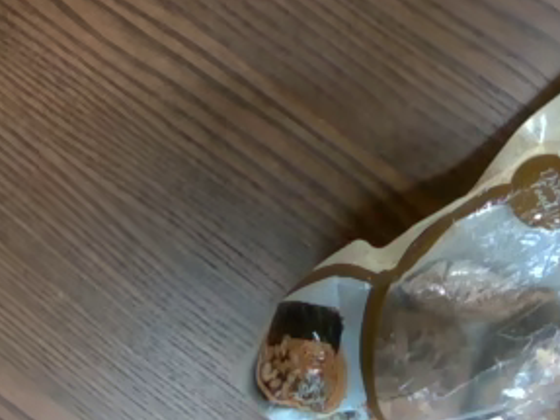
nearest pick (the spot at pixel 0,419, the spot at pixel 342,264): spot at pixel 342,264
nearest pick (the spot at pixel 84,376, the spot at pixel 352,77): spot at pixel 352,77
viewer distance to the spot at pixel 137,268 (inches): 9.7
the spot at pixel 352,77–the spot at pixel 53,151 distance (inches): 4.6
